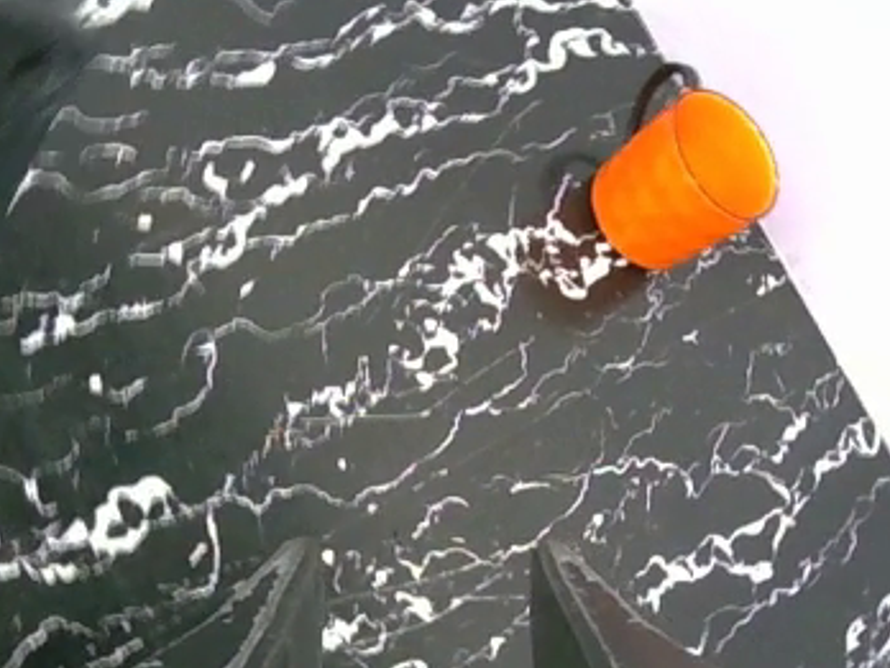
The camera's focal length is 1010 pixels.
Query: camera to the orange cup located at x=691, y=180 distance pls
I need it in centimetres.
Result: Close to 58.5 cm.
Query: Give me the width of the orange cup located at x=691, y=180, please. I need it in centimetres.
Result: About 9.2 cm across.
